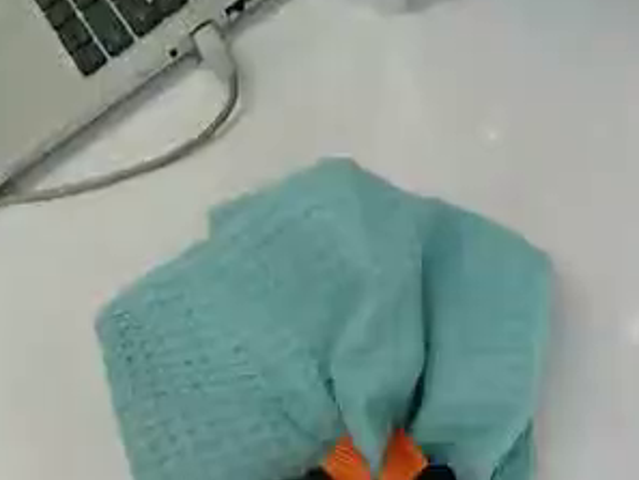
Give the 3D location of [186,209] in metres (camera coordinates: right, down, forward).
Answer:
(-0.066, -0.013, 0.277)

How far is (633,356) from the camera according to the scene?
0.190 m

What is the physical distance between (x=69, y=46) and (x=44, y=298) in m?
0.144

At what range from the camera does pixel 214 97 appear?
30.4 cm

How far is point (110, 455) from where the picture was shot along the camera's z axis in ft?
0.743

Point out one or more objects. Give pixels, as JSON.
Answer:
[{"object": "green towel", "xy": [308, 308]}, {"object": "pale cable", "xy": [140, 173]}]

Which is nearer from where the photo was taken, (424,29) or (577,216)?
(577,216)

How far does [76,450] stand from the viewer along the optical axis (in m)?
0.231

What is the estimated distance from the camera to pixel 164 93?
31.4cm

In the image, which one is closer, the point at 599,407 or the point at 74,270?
the point at 599,407

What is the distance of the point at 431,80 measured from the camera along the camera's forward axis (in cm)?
27.4

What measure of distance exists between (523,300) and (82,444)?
0.204m

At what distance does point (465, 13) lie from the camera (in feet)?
0.938

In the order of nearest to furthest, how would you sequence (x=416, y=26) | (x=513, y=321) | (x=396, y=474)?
(x=396, y=474) → (x=513, y=321) → (x=416, y=26)

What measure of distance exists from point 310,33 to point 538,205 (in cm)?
15.5

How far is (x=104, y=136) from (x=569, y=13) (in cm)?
24.7

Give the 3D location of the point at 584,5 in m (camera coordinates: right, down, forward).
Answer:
(0.130, -0.112, 0.270)

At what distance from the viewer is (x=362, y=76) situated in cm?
28.5
